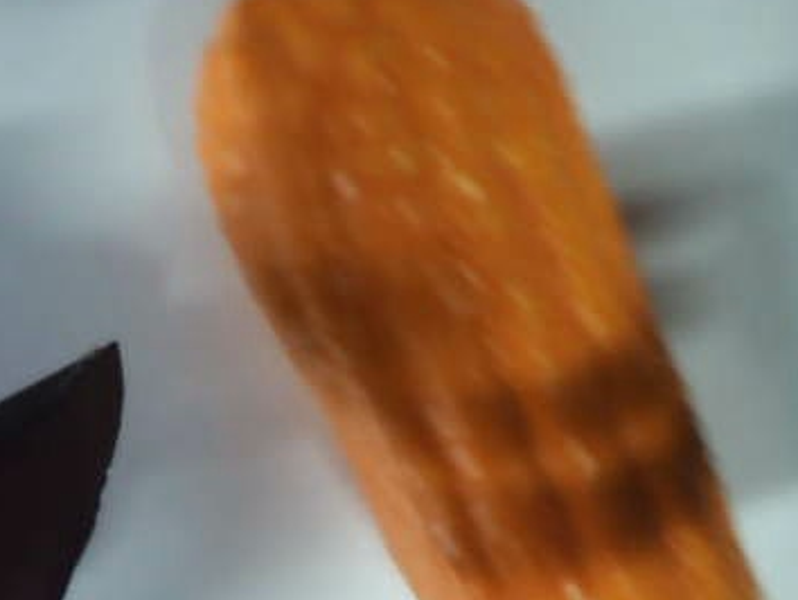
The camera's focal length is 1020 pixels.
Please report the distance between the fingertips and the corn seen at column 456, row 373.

0.009 metres.

